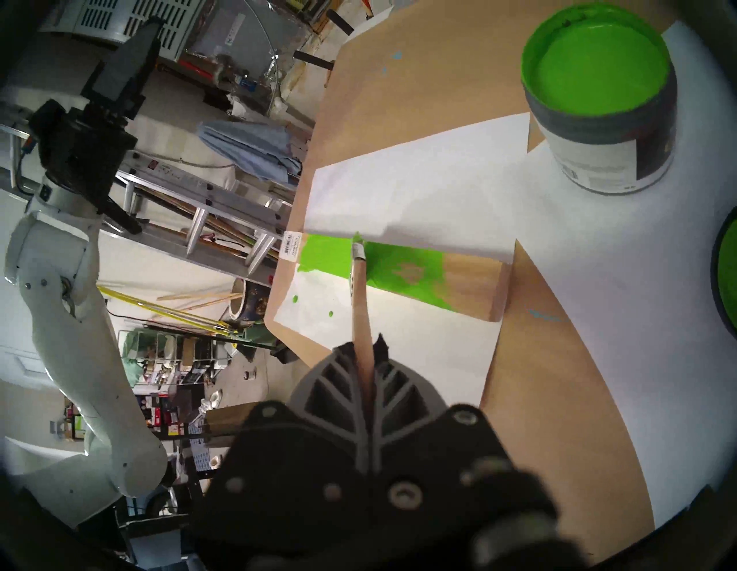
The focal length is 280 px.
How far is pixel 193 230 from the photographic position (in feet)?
3.920

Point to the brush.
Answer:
(358,295)

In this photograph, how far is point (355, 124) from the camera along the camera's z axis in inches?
13.14

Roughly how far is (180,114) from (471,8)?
1.475 meters

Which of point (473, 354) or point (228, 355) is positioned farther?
point (228, 355)

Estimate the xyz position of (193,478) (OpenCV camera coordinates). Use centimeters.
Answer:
(-99.5, 116.2, 138.0)

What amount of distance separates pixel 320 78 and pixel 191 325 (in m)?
2.109

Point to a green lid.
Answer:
(728, 270)

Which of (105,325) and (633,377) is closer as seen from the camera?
(633,377)

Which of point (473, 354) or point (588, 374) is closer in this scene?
point (588, 374)

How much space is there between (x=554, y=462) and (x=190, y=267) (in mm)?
2376

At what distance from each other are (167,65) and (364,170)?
1679 mm

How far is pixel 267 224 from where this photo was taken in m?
1.227

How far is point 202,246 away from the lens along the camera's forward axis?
1.367m

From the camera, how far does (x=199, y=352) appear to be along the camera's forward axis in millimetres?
2691

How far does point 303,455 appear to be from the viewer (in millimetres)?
61

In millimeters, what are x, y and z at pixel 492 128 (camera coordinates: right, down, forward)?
(96, -113, 200)

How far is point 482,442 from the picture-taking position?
64 mm

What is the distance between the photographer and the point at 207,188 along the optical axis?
1.094 metres
